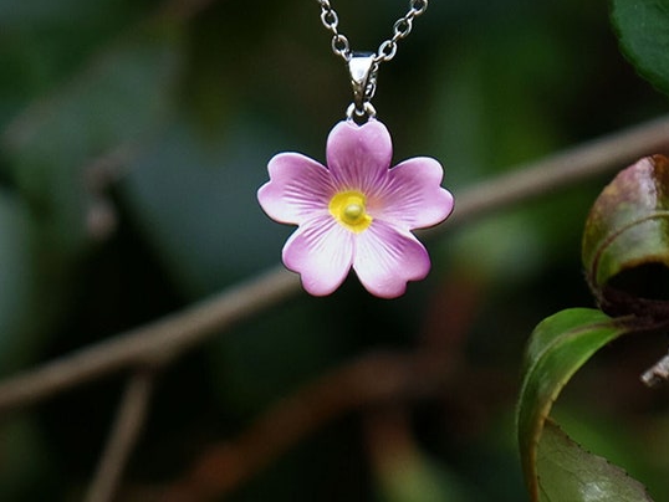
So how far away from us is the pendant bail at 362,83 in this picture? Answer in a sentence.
Along the camera's viewing axis, the pendant bail at 362,83 is 20.2 centimeters out.

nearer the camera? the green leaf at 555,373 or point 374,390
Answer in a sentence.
Of the green leaf at 555,373 and point 374,390, the shallower in depth is the green leaf at 555,373.

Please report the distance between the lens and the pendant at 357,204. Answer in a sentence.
In camera coordinates, the pendant at 357,204 has a depth of 19.2 centimeters.

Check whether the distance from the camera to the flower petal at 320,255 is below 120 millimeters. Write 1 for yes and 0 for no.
0

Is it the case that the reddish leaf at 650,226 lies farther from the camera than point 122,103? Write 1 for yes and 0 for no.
0

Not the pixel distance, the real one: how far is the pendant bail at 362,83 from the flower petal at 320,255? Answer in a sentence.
The 3D distance between the pendant bail at 362,83 and the flower petal at 320,255 comes to 2.3 centimeters.

